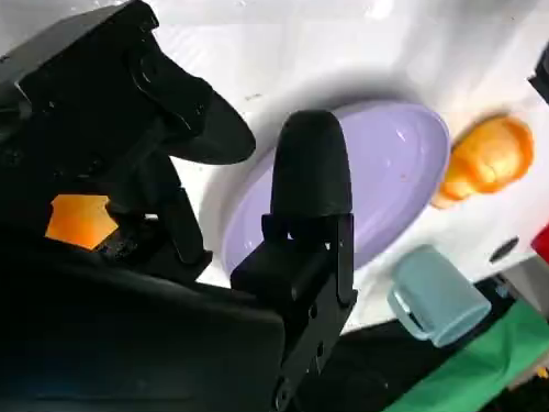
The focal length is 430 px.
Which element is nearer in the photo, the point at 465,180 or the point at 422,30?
the point at 422,30

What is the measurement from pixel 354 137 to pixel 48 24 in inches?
7.62

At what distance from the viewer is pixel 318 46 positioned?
0.237 meters

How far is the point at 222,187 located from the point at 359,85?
0.354 ft

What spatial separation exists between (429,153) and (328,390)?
2.027ft

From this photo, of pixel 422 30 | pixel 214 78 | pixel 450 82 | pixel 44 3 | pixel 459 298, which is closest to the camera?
pixel 44 3

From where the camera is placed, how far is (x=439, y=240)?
1.662 ft

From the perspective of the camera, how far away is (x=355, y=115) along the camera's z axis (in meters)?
0.252

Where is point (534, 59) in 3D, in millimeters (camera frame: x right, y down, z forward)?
(208, -118, 339)

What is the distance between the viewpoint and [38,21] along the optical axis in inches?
6.62

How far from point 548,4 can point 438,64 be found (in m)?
0.096

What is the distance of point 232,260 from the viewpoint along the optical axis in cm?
30.0

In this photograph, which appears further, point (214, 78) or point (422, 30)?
point (422, 30)

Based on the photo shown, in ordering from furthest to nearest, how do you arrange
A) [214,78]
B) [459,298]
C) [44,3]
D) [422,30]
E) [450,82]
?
[459,298] → [450,82] → [422,30] → [214,78] → [44,3]

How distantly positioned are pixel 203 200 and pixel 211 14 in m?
0.117

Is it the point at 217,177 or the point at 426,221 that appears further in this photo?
the point at 426,221

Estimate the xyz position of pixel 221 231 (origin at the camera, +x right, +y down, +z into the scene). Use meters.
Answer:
(-0.037, 0.018, 0.306)

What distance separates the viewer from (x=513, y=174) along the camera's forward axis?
0.365 m

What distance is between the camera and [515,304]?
1.059 meters

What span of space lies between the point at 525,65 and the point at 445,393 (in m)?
0.779

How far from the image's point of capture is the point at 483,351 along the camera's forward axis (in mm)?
969

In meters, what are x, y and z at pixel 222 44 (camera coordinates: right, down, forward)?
(-0.025, -0.077, 0.210)

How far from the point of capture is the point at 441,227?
1.589ft
